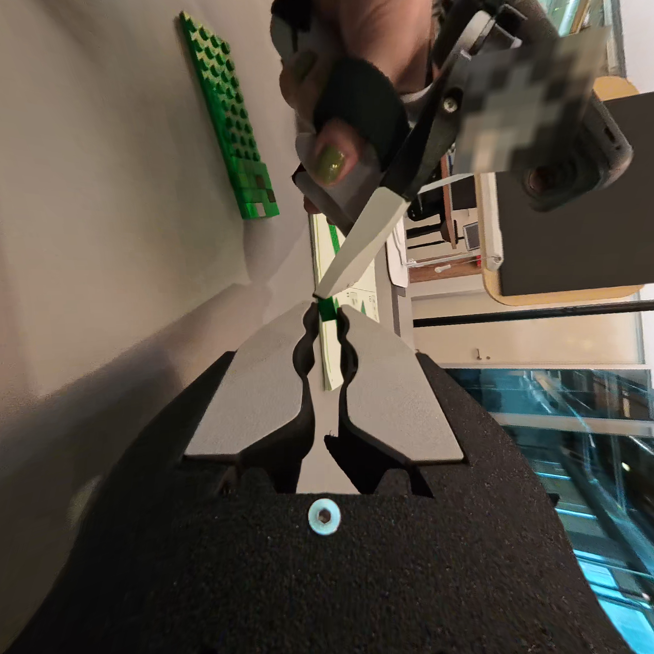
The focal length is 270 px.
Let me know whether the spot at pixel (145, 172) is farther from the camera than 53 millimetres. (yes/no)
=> yes
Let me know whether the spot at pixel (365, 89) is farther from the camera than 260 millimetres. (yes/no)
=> no
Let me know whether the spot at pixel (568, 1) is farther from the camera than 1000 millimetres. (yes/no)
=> yes
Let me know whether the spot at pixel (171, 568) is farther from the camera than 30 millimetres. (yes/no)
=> yes
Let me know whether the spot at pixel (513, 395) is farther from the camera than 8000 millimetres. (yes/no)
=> no
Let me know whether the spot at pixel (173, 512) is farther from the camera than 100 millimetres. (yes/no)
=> no
